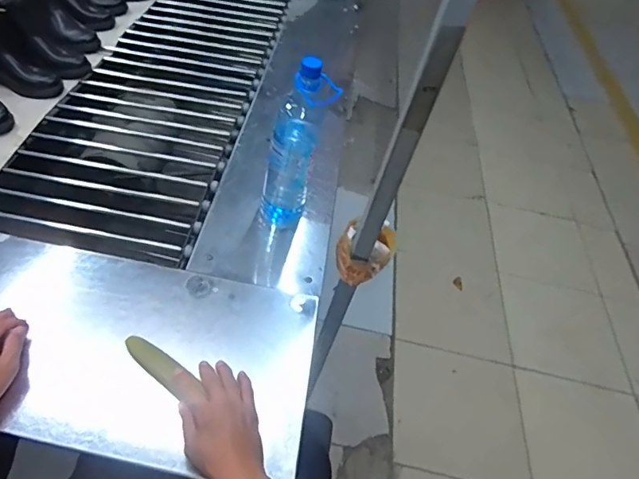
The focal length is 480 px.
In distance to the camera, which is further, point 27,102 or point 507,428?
point 507,428

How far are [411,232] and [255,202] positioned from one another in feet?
3.528

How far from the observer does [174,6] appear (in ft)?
4.794

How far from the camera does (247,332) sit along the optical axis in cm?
71.7

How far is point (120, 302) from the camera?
70.7 centimetres

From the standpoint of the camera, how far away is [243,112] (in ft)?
3.613

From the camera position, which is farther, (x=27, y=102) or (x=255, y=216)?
(x=27, y=102)

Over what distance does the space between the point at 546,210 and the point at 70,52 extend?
6.163 ft

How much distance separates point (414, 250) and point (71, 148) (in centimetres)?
124.7

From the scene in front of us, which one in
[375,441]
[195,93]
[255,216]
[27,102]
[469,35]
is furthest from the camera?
[469,35]

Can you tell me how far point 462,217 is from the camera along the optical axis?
202.0 centimetres

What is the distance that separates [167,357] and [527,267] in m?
1.631

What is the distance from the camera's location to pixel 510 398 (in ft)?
5.143

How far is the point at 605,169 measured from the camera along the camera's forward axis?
2264 millimetres

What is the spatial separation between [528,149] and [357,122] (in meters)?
0.806

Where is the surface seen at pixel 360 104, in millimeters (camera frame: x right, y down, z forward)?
(205, -701, 2485)

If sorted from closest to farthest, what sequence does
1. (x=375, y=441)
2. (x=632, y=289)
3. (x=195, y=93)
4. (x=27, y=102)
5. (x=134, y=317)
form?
(x=134, y=317) < (x=27, y=102) < (x=195, y=93) < (x=375, y=441) < (x=632, y=289)

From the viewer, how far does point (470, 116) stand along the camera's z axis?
2.396 m

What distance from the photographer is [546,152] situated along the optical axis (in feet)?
7.700

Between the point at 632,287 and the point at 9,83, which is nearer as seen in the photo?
the point at 9,83

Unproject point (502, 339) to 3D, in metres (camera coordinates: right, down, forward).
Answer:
(0.602, 0.333, 1.694)

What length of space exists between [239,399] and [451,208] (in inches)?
62.73

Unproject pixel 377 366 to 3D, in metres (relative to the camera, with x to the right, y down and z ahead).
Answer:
(0.174, 0.396, 1.535)
